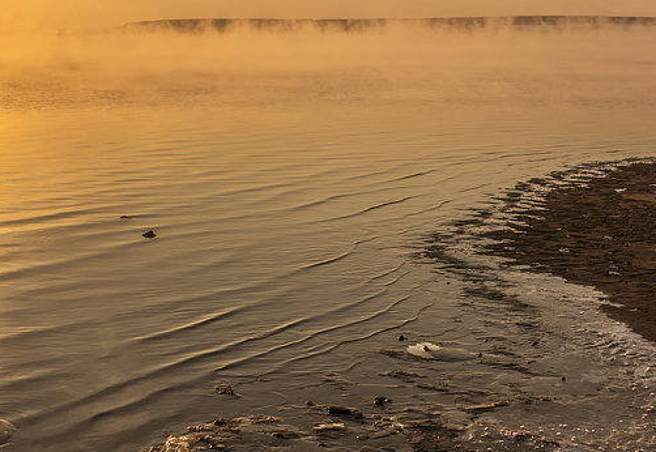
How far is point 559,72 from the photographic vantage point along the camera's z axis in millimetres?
66396

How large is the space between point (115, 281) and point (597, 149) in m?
18.3

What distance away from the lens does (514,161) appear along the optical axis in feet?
79.4

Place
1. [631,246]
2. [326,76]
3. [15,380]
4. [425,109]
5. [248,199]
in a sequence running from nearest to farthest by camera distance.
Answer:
[15,380] < [631,246] < [248,199] < [425,109] < [326,76]

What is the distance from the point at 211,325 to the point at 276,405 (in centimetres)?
252

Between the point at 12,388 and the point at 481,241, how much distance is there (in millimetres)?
8798

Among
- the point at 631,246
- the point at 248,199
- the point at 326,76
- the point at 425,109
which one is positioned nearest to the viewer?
the point at 631,246

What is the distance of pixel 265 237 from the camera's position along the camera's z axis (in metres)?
15.1

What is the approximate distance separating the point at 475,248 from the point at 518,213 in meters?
3.22

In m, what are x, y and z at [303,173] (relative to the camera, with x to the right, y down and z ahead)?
(-0.59, -1.33, 22.01)

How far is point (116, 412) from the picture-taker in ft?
26.3

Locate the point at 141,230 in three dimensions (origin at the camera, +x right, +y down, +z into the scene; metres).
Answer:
(-3.30, 0.10, 15.53)

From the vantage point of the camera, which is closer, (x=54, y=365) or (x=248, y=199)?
(x=54, y=365)

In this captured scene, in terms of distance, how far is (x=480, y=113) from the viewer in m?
36.7

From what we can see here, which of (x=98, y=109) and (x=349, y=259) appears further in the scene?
(x=98, y=109)

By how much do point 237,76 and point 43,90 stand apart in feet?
73.9

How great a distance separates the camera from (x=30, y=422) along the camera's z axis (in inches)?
307

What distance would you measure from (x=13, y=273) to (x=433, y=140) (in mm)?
17928

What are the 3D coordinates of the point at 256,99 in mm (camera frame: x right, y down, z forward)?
(-3593, -6434, 44883)

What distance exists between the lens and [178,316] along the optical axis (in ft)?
35.4

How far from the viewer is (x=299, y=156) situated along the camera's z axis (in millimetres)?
24919

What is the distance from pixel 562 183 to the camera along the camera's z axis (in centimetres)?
2072

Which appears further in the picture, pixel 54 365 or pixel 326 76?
pixel 326 76
